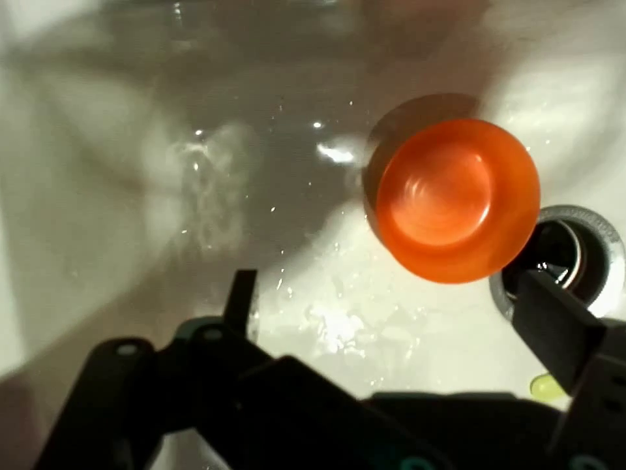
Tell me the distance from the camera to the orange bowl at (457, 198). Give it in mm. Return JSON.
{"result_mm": 386}
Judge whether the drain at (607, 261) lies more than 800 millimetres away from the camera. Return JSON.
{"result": false}
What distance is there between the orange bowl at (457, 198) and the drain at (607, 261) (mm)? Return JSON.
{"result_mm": 132}
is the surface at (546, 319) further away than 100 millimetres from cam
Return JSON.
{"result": true}
